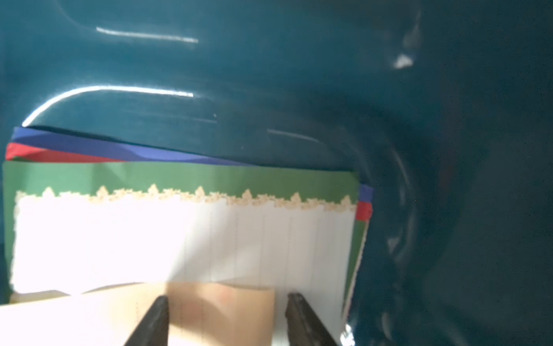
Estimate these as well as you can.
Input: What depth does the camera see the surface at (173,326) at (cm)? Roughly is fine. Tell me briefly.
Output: In camera coordinates, the surface at (173,326) has a depth of 9 centimeters.
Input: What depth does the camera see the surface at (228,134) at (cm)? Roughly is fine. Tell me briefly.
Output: In camera coordinates, the surface at (228,134) has a depth of 9 centimeters.
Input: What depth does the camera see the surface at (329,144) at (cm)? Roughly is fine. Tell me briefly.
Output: In camera coordinates, the surface at (329,144) has a depth of 10 centimeters.
